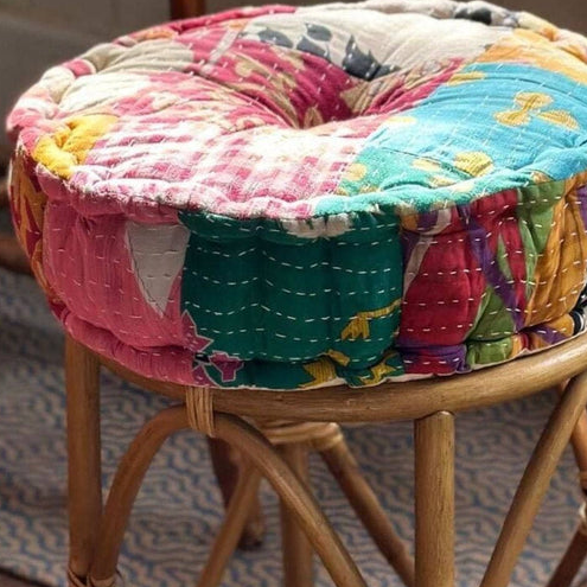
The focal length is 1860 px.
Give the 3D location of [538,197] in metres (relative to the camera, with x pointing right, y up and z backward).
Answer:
(0.14, 0.06, -1.07)

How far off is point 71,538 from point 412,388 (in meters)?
0.33

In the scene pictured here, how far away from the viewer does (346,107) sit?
127 cm

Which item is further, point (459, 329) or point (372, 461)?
point (372, 461)

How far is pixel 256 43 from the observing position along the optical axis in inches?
51.5

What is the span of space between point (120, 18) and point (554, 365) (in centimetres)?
148

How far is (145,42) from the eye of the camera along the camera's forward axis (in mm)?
1354

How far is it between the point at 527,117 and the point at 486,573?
29cm

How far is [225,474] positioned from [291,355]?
0.69m

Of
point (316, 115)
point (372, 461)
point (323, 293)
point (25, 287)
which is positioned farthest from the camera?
point (25, 287)

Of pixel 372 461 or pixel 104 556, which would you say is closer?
pixel 104 556

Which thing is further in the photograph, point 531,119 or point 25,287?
point 25,287

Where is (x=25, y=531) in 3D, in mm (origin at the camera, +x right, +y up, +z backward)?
(-261, -232, -1819)

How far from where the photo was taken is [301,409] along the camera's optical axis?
1106mm

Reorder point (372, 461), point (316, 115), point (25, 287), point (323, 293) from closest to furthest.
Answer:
point (323, 293) → point (316, 115) → point (372, 461) → point (25, 287)

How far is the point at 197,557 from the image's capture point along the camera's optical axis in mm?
1780

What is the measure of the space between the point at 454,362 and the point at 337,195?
0.12 metres

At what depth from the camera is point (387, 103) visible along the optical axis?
1240 millimetres

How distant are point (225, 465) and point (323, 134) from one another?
25.1 inches

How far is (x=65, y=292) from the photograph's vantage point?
1.16m

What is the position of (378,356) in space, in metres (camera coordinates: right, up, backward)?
(0.05, -0.04, -1.08)

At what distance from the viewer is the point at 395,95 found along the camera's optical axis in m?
1.24

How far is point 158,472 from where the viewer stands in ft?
6.31
